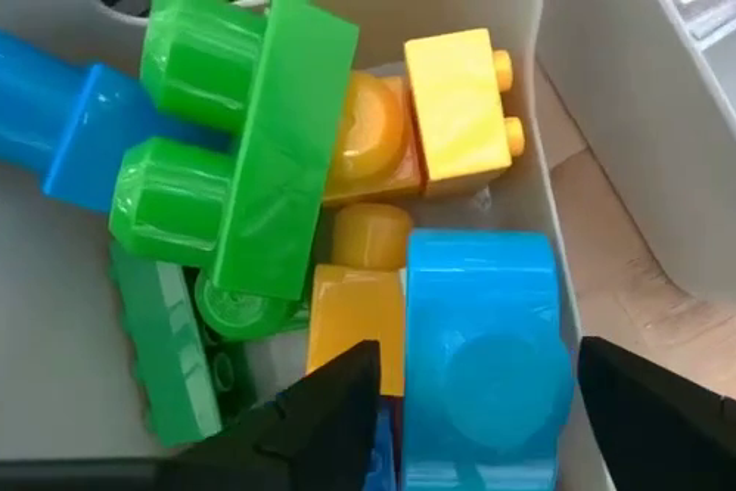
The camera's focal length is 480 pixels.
Input: Which is horizontally closer to the image's left edge, the rounded light-blue plastic block located at 483,332 or the large green studded block located at 252,148?
Output: the large green studded block
Input: A point one quarter of the way from the large green studded block located at 252,148 toward the rounded light-blue plastic block located at 483,332 lies on which side of the large green studded block located at 252,148, left or right?
Output: right
Input: If this photo were cut into a left photo and a right photo, which one, right or left, would the long blue block located at 31,109 mostly be missing from?
Output: right
Input: Which side of the long blue block located at 31,109 do I put my fingers on to slide it closer to the gripper, right or left, in the camera view?
Output: left
